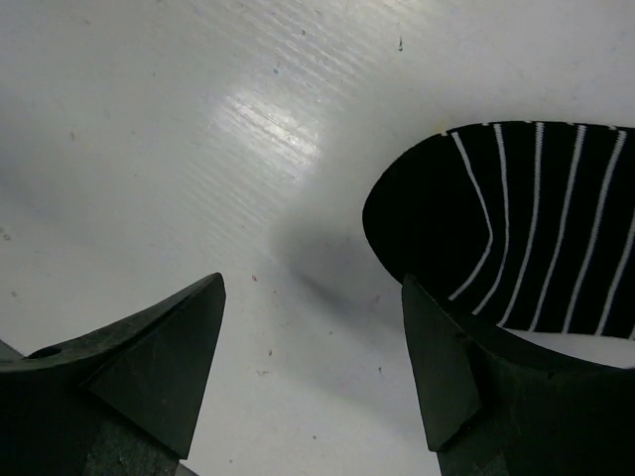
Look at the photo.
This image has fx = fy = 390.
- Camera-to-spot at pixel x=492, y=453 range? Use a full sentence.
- Measured from the camera, the spot at pixel x=492, y=453 is 7.0 cm away.
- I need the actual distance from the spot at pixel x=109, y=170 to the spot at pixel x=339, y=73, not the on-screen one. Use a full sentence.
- Taking depth into account, the spot at pixel x=109, y=170 and the spot at pixel x=339, y=73 are 11.9 cm apart.
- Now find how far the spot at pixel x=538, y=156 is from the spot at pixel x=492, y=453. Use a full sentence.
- As the crow flies, the spot at pixel x=492, y=453 to the spot at pixel x=538, y=156 is 10.4 cm.
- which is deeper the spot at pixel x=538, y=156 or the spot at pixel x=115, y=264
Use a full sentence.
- Measured from the camera, the farther of the spot at pixel x=538, y=156 and the spot at pixel x=115, y=264 is the spot at pixel x=115, y=264.
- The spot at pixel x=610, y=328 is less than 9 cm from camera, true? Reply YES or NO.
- NO
